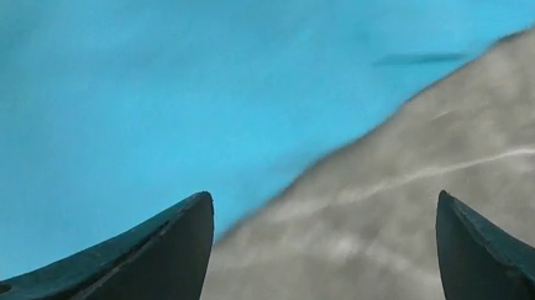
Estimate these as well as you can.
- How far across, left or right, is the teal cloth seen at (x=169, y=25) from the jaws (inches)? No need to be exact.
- left by 3 inches
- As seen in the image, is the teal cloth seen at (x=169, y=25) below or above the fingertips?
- above
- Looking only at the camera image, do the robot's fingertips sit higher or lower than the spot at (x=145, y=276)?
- higher
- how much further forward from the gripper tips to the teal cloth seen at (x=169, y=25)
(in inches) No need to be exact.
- around 5 inches
